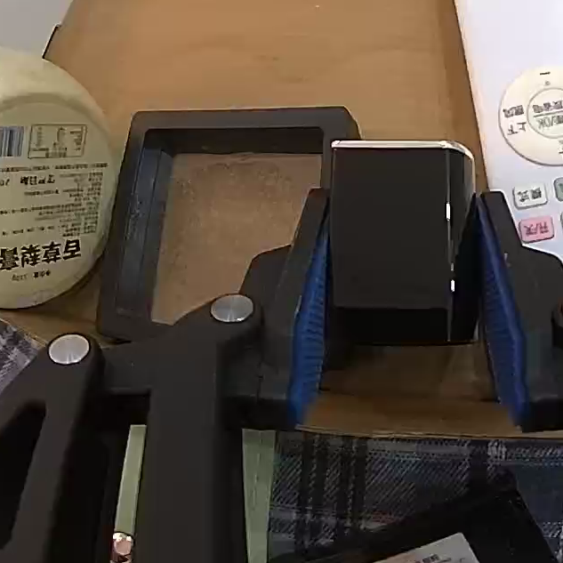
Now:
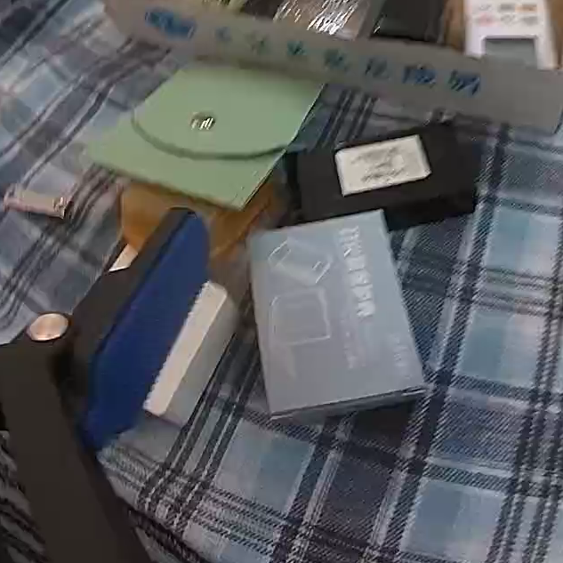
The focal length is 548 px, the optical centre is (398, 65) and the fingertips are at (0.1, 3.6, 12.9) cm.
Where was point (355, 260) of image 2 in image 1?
out of view
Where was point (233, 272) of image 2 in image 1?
out of view
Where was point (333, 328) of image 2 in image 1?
out of view
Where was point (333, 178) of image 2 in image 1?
out of view
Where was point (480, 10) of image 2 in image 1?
[526, 199]
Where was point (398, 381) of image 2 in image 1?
out of view
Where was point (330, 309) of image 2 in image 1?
out of view
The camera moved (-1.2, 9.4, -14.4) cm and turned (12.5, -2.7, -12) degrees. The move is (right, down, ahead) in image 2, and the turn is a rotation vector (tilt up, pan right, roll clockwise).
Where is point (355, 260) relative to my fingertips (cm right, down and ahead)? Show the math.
Same point in image 1: out of view, so can't triangulate
Depth by eye ≈ 16.7 cm
Right of the camera ≈ -1.4 cm
Down from the camera ≈ 6.2 cm
Offset = (right, down, depth) - fingertips = (-1.4, 6.2, 16.7) - (0.1, 3.6, 12.9) = (-1.5, 2.6, 3.8) cm
Between the fingers? no
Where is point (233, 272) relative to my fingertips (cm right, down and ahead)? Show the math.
Same point in image 1: out of view, so can't triangulate
Depth by eye ≈ 17.7 cm
Right of the camera ≈ -5.8 cm
Down from the camera ≈ 7.3 cm
Offset = (right, down, depth) - fingertips = (-5.8, 7.3, 17.7) - (0.1, 3.6, 12.9) = (-5.9, 3.7, 4.8) cm
Between the fingers? no
